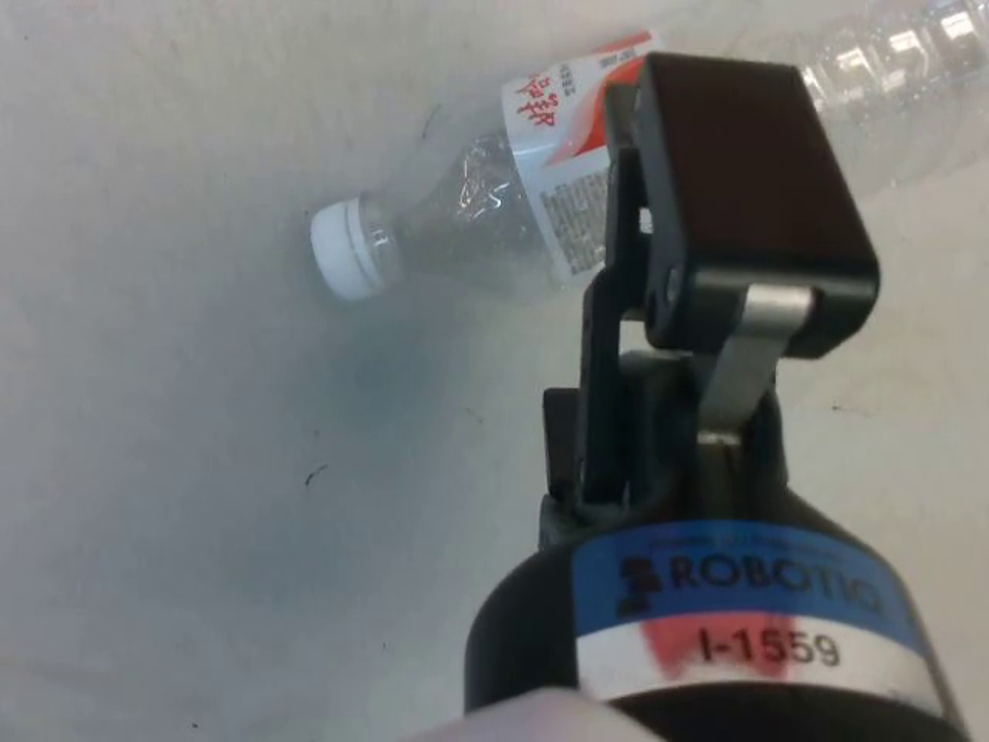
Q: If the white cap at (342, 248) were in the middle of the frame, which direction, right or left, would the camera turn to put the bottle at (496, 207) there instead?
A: right
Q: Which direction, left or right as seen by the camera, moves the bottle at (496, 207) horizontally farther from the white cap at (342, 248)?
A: right
